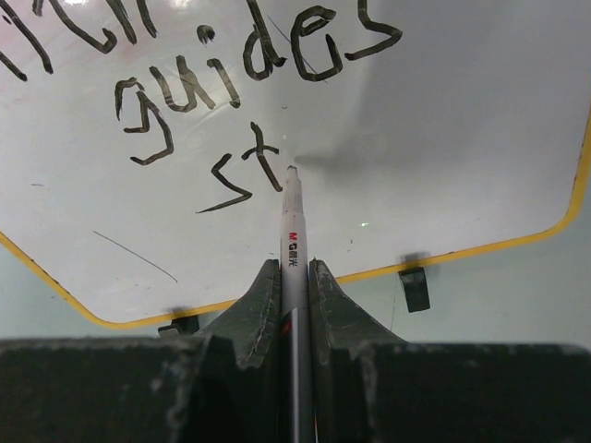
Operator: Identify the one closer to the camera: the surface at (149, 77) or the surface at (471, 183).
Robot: Between the surface at (149, 77) and the surface at (471, 183), the one closer to the camera is the surface at (149, 77).
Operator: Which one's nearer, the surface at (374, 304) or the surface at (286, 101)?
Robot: Between the surface at (374, 304) and the surface at (286, 101), the one more in the foreground is the surface at (286, 101).
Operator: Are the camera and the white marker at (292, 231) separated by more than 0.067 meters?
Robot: Yes
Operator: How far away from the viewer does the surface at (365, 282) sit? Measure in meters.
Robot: The z-distance from the camera to the surface at (365, 282) is 0.252 meters.
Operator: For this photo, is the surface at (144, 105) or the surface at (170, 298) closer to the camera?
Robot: In this photo, of the surface at (144, 105) and the surface at (170, 298), the one closer to the camera is the surface at (144, 105).
